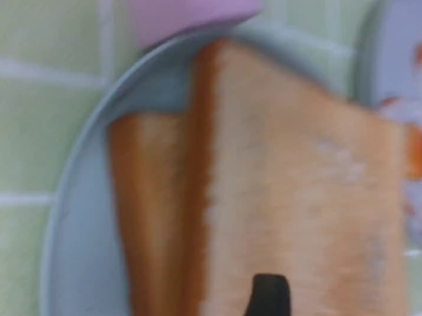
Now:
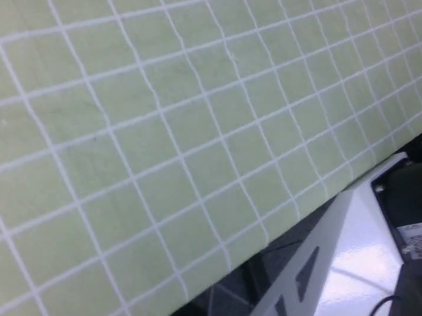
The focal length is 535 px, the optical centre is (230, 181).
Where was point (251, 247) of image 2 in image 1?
out of view
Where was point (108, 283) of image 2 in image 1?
out of view
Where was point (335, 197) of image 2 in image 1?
out of view
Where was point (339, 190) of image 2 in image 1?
out of view
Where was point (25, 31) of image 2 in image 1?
out of view
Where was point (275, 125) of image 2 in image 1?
out of view
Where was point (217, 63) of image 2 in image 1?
out of view
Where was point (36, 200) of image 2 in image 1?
out of view
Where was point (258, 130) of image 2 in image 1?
out of view
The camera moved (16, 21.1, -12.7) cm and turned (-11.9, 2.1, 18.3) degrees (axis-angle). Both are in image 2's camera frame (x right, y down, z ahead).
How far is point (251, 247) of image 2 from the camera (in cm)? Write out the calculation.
Match in image 1: out of view, so can't triangulate
Estimated depth ≈ 44.8 cm
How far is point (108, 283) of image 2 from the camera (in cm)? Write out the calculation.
Match in image 1: out of view, so can't triangulate
Estimated depth ≈ 35.5 cm
